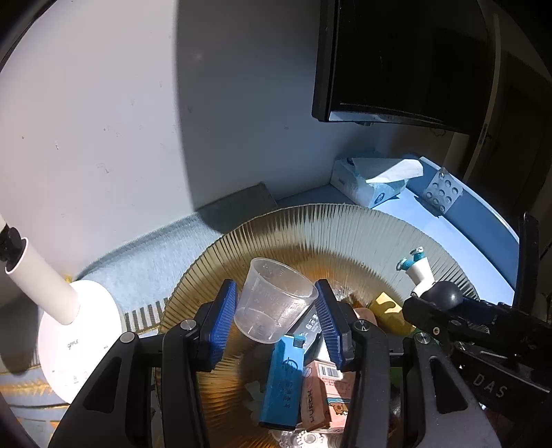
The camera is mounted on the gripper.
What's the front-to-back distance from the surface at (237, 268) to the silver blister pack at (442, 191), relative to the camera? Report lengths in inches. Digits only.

5.0

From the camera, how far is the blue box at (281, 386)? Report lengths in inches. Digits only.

4.3

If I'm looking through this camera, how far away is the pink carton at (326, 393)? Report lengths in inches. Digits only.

3.7

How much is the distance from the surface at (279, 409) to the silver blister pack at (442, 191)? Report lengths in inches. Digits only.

17.2

